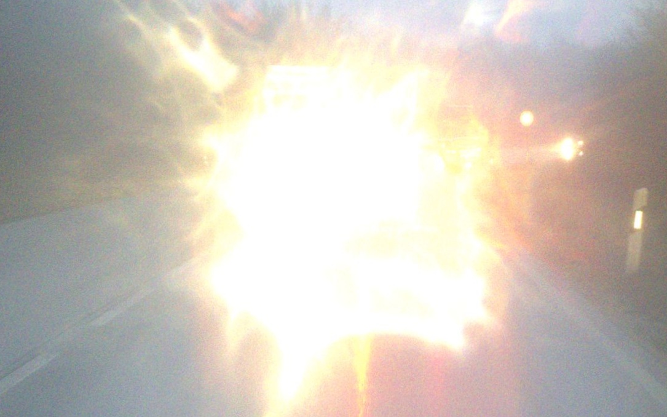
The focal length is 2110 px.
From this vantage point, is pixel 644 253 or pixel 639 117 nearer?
pixel 639 117

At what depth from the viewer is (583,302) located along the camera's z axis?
19.8 meters

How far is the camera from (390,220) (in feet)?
95.6

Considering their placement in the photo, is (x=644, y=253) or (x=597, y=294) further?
(x=644, y=253)

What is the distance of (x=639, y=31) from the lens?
19683mm

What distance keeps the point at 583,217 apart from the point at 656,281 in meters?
0.96

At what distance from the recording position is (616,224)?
2123 cm

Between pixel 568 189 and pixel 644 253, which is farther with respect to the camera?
pixel 644 253

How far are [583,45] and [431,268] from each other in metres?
9.78

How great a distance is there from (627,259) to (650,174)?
1.67 metres

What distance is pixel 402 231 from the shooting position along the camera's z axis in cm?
2905

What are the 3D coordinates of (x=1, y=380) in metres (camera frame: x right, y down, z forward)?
(-1.95, 1.00, 12.48)

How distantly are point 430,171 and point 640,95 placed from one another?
9.60 metres

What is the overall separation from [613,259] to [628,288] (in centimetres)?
30

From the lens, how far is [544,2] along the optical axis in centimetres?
1999

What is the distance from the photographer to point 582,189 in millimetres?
19877

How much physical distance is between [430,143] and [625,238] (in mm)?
9789

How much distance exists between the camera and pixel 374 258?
29.1 meters

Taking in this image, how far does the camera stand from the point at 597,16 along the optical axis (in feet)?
64.7

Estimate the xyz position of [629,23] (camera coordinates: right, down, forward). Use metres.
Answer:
(2.77, -1.72, 19.62)

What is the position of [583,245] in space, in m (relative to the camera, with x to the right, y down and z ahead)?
(2.34, 0.35, 19.71)
